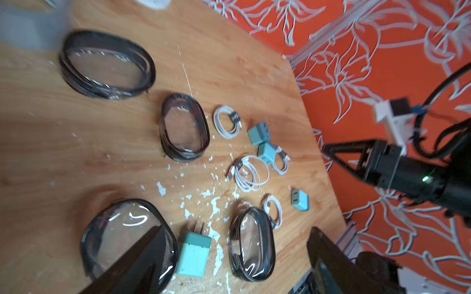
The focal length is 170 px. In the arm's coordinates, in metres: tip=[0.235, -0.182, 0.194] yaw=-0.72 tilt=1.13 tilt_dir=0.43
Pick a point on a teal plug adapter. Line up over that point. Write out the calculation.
Teal plug adapter: pixel (193, 254)
Spot straight below the gripper: (150, 237)
Gap right in the picture ≈ 0.051 m
Gap up in the picture ≈ -0.019 m
Picture right, in the arm's axes = (cos(yaw), sin(yaw)) = (cos(-0.72), sin(-0.72)) = (0.752, -0.659)
Picture up, in the arm's axes = (-sin(yaw), cos(yaw)) = (0.659, 0.752)
Move = gap right × picture right + gap up × picture up = 0.051 × (0.752, -0.659) + (-0.019) × (0.659, 0.752) = (0.026, -0.048) m
Target = tip + move = (0.235, -0.182) + (0.026, -0.048) = (0.261, -0.230) m
Length of the move = √(0.026² + (-0.048)²) = 0.055 m
Already lined up (within 0.02 m)? 0.055 ≥ 0.02, so no
